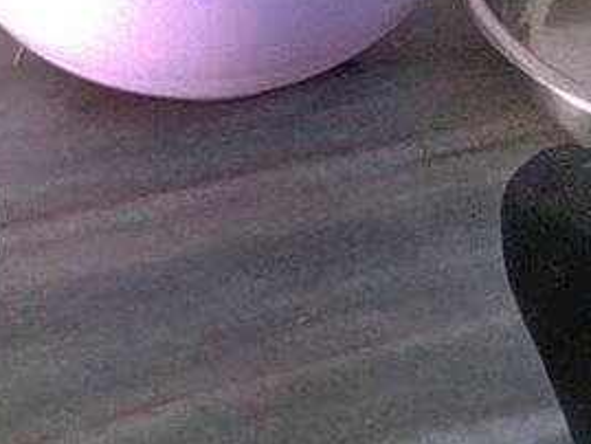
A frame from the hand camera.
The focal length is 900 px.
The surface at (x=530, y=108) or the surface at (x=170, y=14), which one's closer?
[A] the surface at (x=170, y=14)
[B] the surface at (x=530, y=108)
[A] the surface at (x=170, y=14)
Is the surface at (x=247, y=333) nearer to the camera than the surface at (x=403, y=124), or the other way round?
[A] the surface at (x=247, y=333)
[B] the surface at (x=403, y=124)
[A] the surface at (x=247, y=333)
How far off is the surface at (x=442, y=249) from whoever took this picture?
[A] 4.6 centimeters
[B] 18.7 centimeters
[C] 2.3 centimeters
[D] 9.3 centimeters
[B] 18.7 centimeters
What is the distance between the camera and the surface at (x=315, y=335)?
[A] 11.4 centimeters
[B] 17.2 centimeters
[B] 17.2 centimeters
